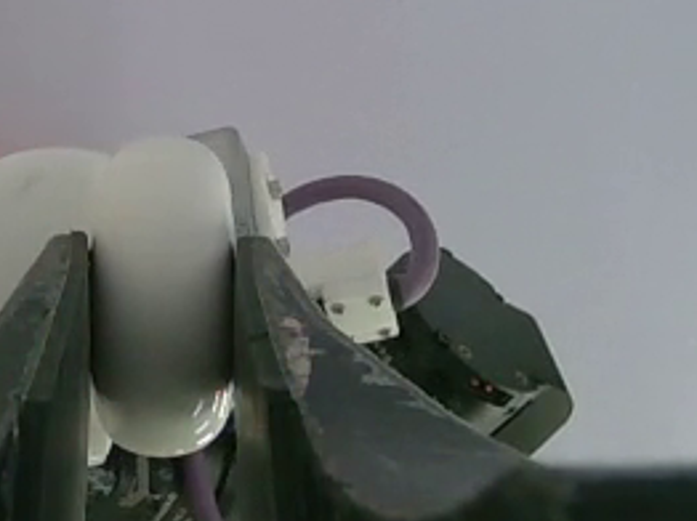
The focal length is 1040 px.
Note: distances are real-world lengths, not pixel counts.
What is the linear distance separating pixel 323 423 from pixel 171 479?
233mm

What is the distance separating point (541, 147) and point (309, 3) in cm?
24.1

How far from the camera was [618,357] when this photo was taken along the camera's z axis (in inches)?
38.73

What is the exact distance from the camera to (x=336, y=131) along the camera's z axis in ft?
2.94

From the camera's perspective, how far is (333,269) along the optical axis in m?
0.33

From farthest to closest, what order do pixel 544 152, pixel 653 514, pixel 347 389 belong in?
pixel 544 152
pixel 347 389
pixel 653 514

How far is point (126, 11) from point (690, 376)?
59.5 centimetres

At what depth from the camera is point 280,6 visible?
34.38 inches

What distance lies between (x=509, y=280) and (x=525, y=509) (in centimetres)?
91.5

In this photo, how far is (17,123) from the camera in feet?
2.71

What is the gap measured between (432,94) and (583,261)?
201 mm

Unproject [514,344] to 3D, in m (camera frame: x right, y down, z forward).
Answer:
(0.049, 0.024, 0.332)

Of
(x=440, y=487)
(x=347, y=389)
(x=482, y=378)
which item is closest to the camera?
(x=440, y=487)

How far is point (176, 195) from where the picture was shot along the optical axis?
5.45 inches

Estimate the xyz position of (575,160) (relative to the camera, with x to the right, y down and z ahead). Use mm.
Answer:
(197, -91, 956)

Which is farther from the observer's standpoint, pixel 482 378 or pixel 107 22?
pixel 107 22

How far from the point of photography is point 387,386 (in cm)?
9.5

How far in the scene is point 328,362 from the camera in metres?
0.10

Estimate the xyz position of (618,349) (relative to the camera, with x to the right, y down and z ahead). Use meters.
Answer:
(0.233, 0.075, 0.983)

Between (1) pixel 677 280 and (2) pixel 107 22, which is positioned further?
(1) pixel 677 280

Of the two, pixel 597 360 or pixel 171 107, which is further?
pixel 597 360

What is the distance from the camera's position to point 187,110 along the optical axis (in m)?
0.86

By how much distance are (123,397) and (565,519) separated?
10.6 centimetres
